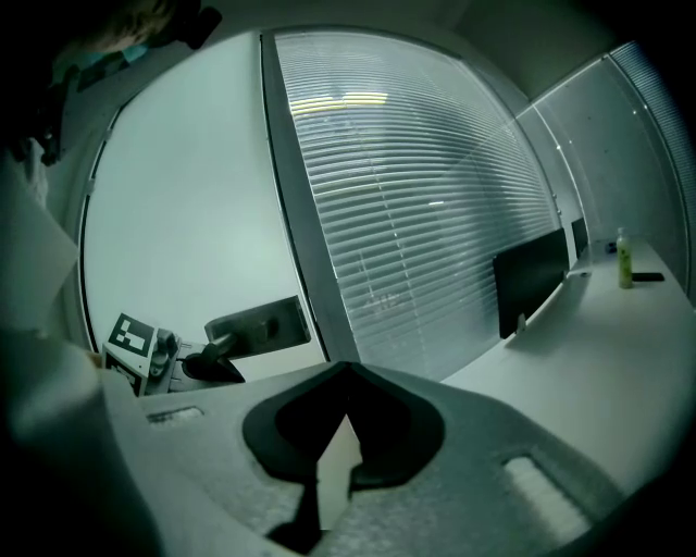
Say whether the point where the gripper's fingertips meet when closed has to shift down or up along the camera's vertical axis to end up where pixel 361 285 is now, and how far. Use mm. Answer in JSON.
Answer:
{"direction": "up", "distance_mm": 40}

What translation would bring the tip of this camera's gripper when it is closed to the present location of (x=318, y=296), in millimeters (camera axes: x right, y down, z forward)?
(-50, -23, 172)

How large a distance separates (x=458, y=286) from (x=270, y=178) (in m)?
0.48

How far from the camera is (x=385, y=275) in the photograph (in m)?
0.32

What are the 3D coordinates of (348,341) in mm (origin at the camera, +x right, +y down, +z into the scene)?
(-5, 114, 290)

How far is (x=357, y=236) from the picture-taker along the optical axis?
12.26 inches

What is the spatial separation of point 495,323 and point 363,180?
0.51m

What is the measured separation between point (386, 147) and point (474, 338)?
1.722 ft

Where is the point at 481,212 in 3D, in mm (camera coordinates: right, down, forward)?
(366, -186, 372)

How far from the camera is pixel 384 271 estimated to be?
0.32m

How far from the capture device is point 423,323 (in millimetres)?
332

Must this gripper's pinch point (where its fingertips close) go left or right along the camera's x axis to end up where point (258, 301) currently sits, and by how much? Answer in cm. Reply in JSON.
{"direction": "left", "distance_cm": 16.5}

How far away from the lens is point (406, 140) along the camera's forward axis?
1.098 feet

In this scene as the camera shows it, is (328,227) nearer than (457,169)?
Yes

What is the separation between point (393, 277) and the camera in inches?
12.72

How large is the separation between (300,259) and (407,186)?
0.28 meters

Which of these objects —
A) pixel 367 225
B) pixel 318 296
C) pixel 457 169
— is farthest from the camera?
pixel 457 169

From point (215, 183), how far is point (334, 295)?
1.125 feet

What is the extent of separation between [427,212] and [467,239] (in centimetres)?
13.0

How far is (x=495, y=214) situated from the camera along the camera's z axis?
0.38 metres

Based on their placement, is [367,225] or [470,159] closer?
[367,225]

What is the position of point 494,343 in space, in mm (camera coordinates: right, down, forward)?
(402, 181, 356)

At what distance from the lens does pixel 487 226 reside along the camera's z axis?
1.232 ft

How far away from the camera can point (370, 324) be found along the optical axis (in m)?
0.31

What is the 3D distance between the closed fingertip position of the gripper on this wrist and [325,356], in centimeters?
22.7

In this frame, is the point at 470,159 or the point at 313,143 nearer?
the point at 313,143

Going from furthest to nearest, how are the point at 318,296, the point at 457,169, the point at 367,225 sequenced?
the point at 457,169 → the point at 367,225 → the point at 318,296
